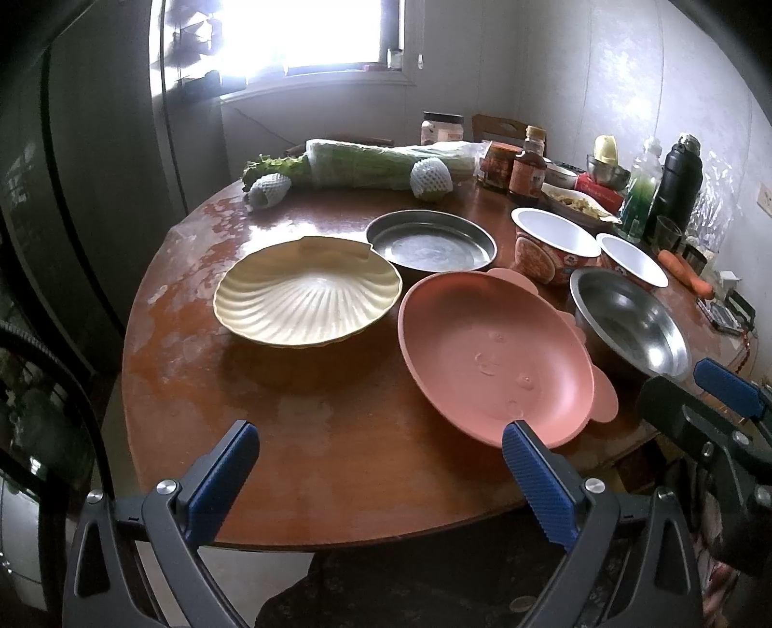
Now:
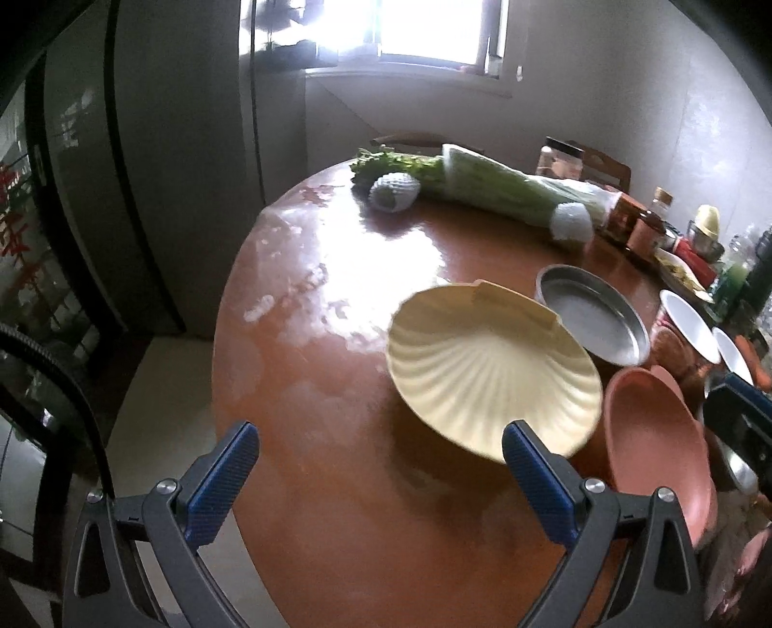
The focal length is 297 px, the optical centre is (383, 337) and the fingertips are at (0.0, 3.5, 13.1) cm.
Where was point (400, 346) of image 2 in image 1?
[231, 292]
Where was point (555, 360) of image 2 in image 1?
[366, 279]
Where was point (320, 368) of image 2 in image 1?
[187, 320]
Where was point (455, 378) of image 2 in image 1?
[275, 306]
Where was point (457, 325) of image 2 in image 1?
[284, 272]
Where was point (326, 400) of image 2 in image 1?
[188, 338]
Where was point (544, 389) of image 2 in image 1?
[352, 299]
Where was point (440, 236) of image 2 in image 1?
[306, 218]
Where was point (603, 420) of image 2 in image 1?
[398, 312]
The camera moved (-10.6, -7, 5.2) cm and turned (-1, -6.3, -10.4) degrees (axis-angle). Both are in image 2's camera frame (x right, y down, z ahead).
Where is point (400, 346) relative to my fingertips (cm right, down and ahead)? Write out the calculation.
Match in image 1: (231, 292)
Lens distortion: too large to triangulate
Depth by eye ≈ 18.6 cm
Right of the camera = (x − centre x) × depth / focal length = (400 − 383) × 18.6 / 297 = 1.1 cm
Down from the camera = (y − centre y) × depth / focal length = (346 − 337) × 18.6 / 297 = 0.6 cm
From the fingertips = (right, down, depth) − fingertips = (1.1, 0.6, 18.6) − (0.0, 3.5, 13.1) = (1.1, -2.9, 5.5) cm
Between the fingers? no
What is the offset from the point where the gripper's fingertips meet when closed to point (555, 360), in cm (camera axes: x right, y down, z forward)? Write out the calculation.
Match in image 1: (366, 279)
Lens distortion: too large to triangulate
Depth by eye ≈ 19.9 cm
Right of the camera ≈ 13.1 cm
Down from the camera ≈ 1.7 cm
From the fingertips = (right, down, depth) − fingertips = (13.1, 1.7, 19.9) − (0.0, 3.5, 13.1) = (13.1, -1.8, 6.8) cm
Between the fingers? no
